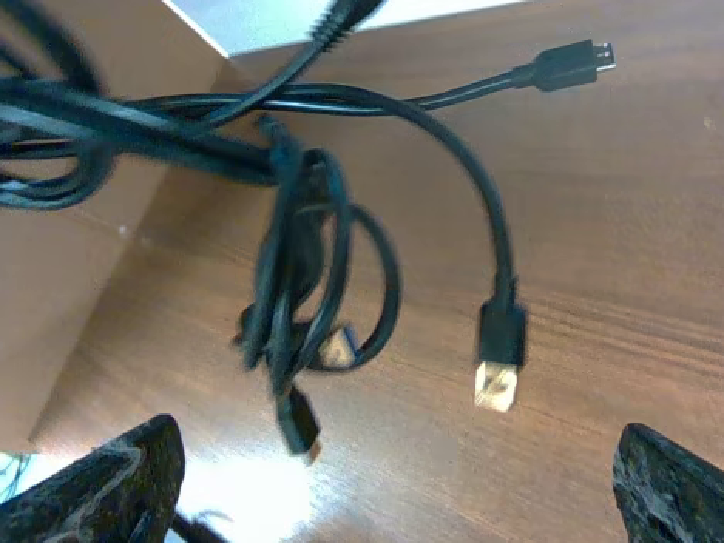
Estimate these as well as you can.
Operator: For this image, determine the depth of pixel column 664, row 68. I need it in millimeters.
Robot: around 471 mm
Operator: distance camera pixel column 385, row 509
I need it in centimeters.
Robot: around 46.5 cm
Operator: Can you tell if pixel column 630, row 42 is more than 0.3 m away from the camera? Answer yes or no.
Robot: yes
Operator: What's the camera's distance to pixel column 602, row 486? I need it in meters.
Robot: around 0.367 m
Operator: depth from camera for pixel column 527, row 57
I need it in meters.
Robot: around 0.582 m
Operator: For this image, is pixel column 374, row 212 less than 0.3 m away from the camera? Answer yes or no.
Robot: no
